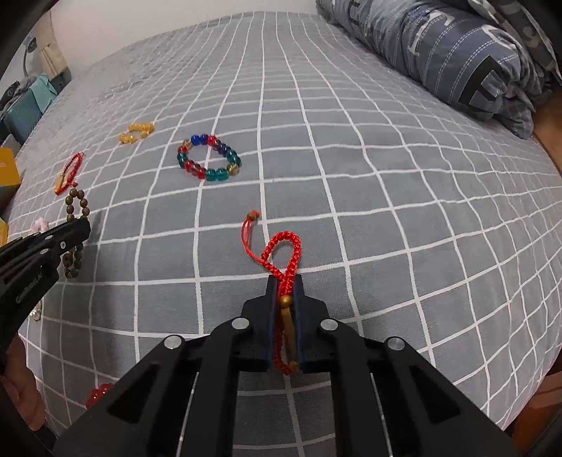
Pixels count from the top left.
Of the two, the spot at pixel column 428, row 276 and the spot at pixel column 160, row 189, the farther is the spot at pixel column 160, row 189.
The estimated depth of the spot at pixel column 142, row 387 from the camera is 1.5 inches.
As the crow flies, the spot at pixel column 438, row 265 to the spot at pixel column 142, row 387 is 7.2 inches.
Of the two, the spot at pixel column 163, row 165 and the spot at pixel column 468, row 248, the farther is the spot at pixel column 163, row 165.
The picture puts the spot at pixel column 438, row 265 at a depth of 5.2 inches.
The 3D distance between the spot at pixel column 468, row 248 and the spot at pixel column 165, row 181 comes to 10.7 inches.
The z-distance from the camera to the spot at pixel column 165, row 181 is 6.6 inches.
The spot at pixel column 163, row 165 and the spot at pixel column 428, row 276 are 9.7 inches apart.
